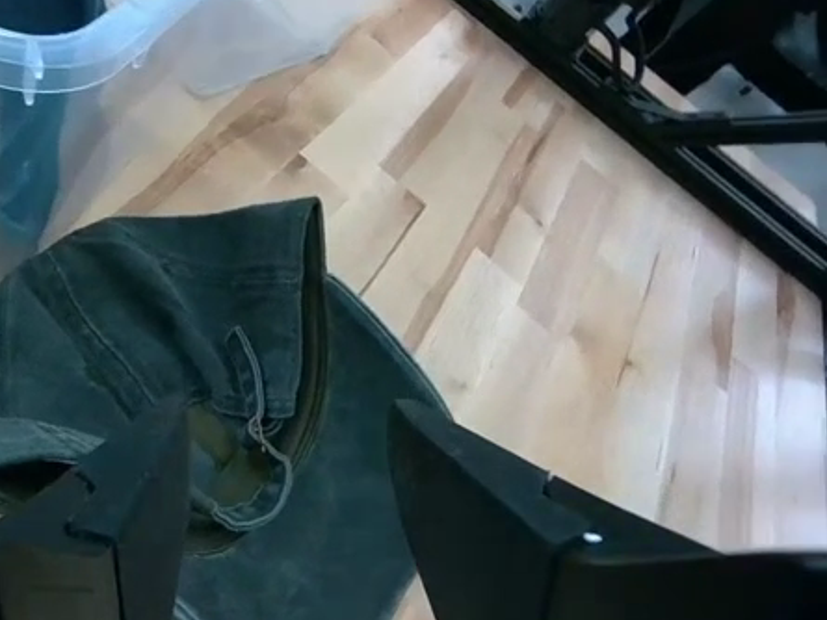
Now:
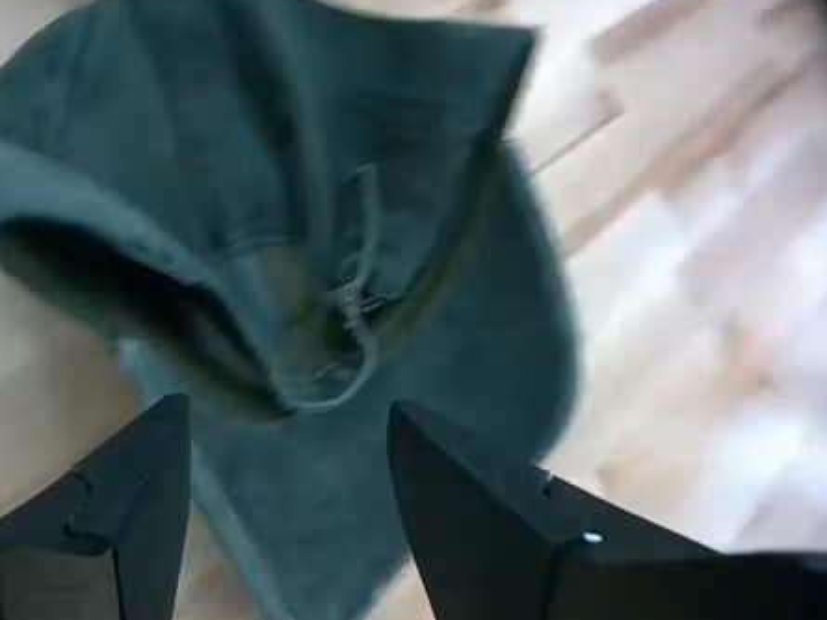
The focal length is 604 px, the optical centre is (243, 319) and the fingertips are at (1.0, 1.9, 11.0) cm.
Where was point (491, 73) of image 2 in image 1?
[297, 234]
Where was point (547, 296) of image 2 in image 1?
[407, 370]
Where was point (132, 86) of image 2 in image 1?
[42, 332]
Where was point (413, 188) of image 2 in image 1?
[274, 331]
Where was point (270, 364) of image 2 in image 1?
[211, 502]
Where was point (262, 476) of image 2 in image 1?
[231, 592]
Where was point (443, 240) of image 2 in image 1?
[308, 360]
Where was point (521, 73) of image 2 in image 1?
[320, 225]
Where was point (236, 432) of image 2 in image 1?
[199, 564]
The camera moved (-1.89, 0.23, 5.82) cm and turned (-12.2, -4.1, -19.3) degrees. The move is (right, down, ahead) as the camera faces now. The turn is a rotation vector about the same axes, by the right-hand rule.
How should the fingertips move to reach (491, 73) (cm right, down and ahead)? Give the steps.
Same point in image 1: (297, 234)
Lens distortion: small
With the camera's turn undone = (297, 234) rotated by (12.2, 4.1, 19.3) degrees = (393, 130)
Shift in x = 393 - 491 = -98 px
Pixels from centre = 393 - 243 = 150 px
Depth = (focal length * move right - pixels from centre * move ahead) / shift = (604 * (-1.89) - 150 * 5.82) / (-98) = (-1141.56 - 873) / (-98) = -2014.56 / (-98) = 20.6 cm
Right of the camera ~ 8.5 cm
Down from the camera ~ -8.5 cm
From the fingertips = (right, down, depth) - fingertips = (8.5, -8.5, 20.6) - (1.0, 1.9, 11.0) = (7.5, -10.4, 9.6) cm
Would closing now pinch that exact spot? no
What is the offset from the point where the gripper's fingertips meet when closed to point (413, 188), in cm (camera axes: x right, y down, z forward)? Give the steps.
Same point in image 1: (274, 331)
Lens distortion: small
With the camera's turn undone = (274, 331) rotated by (12.2, 4.1, 19.3) degrees = (334, 220)
Shift in x = 334 - 413 = -79 px
Pixels from centre = 334 - 243 = 91 px
Depth = (focal length * move right - pixels from centre * move ahead) / shift = (604 * (-1.89) - 91 * 5.82) / (-79) = (-1141.56 - 529.62) / (-79) = -1671.18 / (-79) = 21.2 cm
Right of the camera = (x - centre x) * depth / focal length = (413 - 243) * 21.2 / 604 = 6.0 cm
Down from the camera = (y - centre y) * depth / focal length = (188 - 319) * 21.2 / 604 = -4.6 cm
From the fingertips = (right, down, depth) - fingertips = (6.0, -4.6, 21.2) - (1.0, 1.9, 11.0) = (5.0, -6.5, 10.2) cm
Would closing now pinch that exact spot? no
